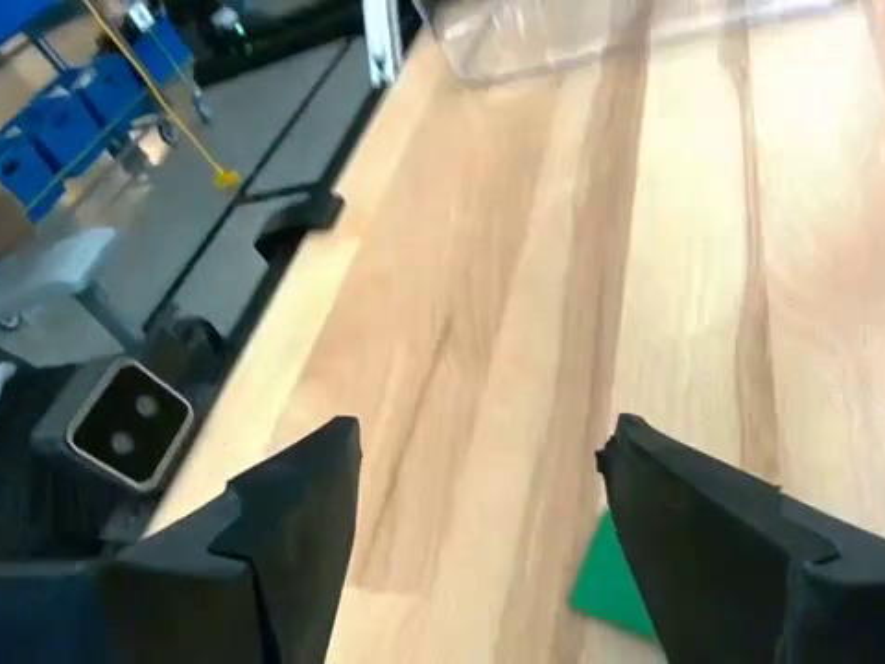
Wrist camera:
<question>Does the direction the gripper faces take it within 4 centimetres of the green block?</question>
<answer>No</answer>
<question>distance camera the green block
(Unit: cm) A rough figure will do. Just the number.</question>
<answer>16</answer>
